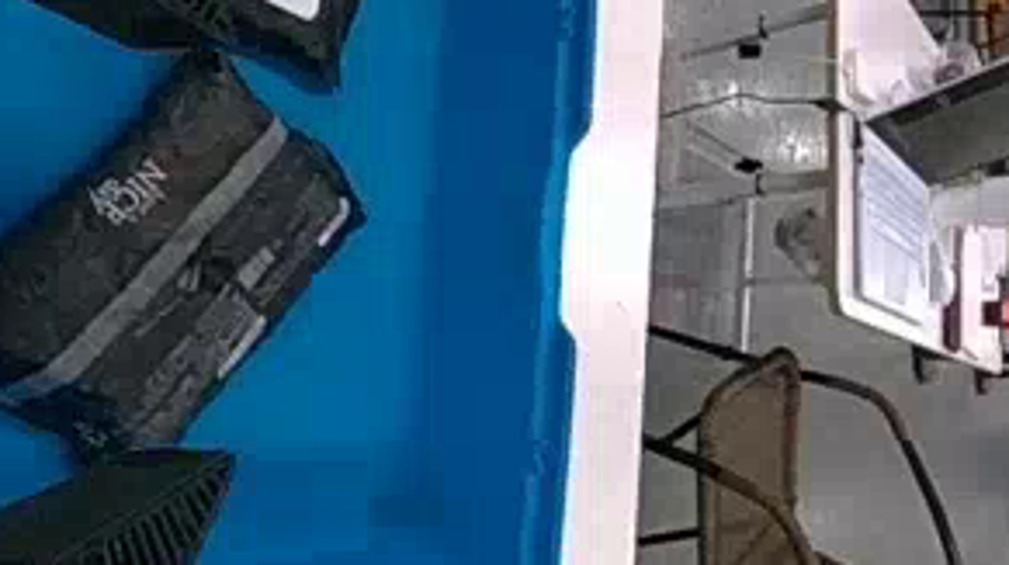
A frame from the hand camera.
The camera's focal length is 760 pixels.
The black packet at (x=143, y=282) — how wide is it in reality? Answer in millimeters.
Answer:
about 73 millimeters
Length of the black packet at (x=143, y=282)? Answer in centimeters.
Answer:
about 12 centimeters
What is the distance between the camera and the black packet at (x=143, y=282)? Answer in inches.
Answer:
about 9 inches
